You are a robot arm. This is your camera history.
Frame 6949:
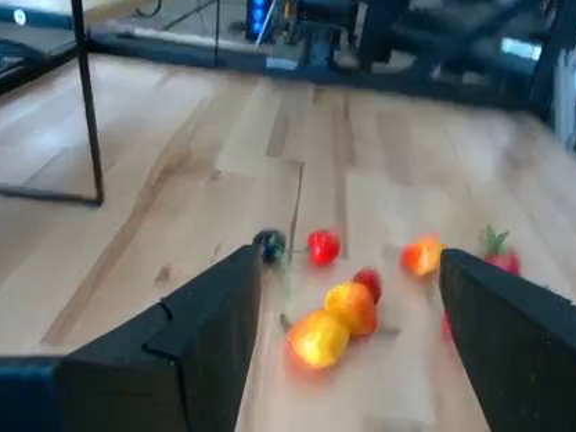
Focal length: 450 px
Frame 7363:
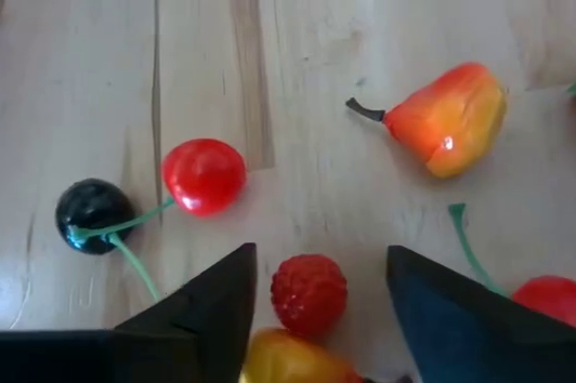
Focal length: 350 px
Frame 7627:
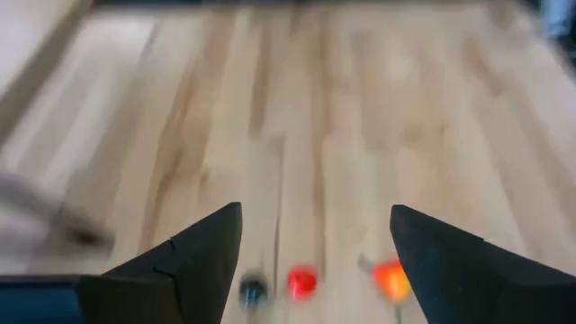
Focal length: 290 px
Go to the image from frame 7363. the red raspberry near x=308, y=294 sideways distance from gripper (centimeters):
0.5 left
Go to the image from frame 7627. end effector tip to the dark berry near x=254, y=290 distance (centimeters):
15.5
